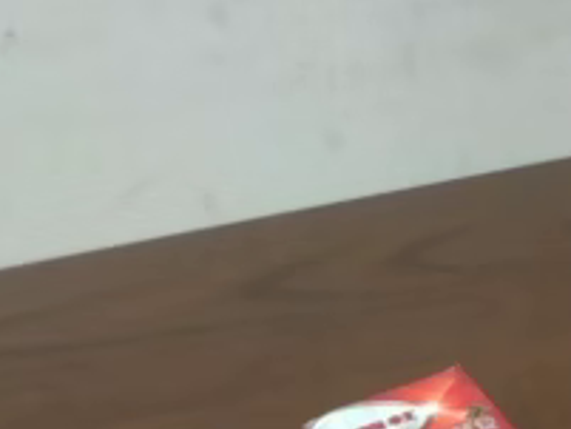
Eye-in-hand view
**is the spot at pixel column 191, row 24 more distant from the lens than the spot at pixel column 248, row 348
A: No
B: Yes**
B: Yes

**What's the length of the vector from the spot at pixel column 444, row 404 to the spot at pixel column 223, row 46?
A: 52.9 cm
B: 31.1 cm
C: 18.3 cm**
B: 31.1 cm

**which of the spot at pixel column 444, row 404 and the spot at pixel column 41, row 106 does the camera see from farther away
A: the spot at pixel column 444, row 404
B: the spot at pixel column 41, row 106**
B: the spot at pixel column 41, row 106

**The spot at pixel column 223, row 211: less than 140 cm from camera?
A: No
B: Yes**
B: Yes

